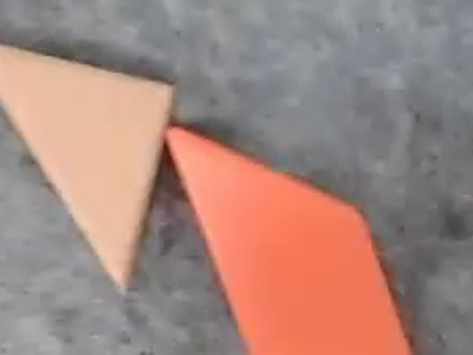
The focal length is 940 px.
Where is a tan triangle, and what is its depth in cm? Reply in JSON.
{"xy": [86, 138], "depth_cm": 15.1}
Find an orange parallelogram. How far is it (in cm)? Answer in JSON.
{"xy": [310, 289], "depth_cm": 16.0}
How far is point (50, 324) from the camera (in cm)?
16.3
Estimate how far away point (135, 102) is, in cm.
15.1
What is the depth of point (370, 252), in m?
0.16
